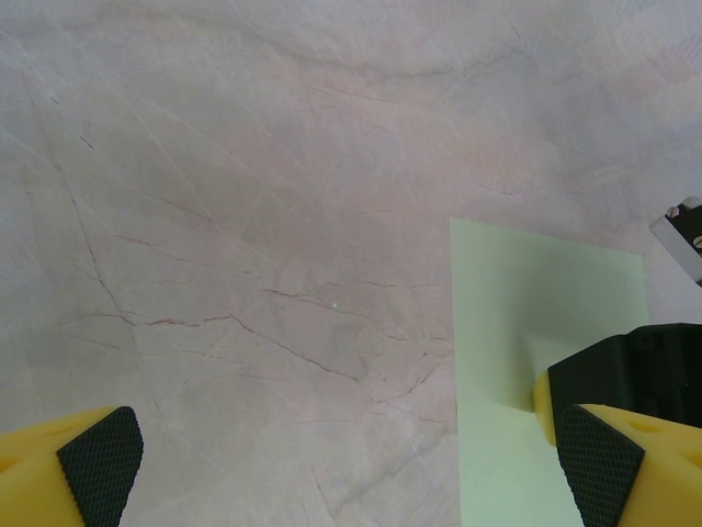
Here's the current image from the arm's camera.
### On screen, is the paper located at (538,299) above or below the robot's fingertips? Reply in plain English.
The paper located at (538,299) appears above the robot's fingertips in the frame.

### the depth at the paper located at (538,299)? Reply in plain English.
It's roughly 0.25 m from the lens.

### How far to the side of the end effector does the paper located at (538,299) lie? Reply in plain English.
Probably 0.11 m right.

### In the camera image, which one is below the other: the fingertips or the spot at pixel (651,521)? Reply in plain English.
In the camera image, the spot at pixel (651,521) is below the fingertips.

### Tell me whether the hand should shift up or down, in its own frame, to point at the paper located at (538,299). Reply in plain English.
You'd move down.

